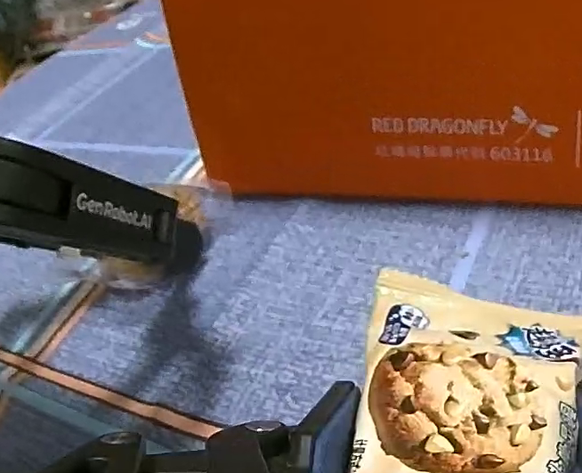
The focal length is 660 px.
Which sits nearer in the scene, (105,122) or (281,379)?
(281,379)

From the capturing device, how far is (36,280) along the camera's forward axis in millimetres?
301

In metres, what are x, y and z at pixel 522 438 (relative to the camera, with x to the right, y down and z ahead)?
(0.042, 0.038, 0.115)

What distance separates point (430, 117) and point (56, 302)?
7.03 inches

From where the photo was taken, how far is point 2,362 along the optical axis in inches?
10.20

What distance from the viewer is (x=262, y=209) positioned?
30.3 centimetres

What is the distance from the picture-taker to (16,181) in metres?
0.148

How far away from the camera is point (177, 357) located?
0.239m

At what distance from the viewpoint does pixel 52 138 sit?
43.6 cm

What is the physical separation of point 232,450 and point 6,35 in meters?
1.608

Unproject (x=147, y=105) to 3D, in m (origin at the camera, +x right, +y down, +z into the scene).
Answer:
(-0.100, -0.087, 0.439)

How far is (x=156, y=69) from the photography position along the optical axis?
49.7 cm

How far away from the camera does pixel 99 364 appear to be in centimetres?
24.6

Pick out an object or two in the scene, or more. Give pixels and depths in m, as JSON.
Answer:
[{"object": "orange box", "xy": [529, 104], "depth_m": 0.231}, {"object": "cookie packet", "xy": [478, 431], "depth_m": 0.119}]

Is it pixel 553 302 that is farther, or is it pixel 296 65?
pixel 296 65

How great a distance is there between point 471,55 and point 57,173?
0.151 meters

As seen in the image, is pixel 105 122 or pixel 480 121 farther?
pixel 105 122

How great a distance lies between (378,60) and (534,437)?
16.7 cm
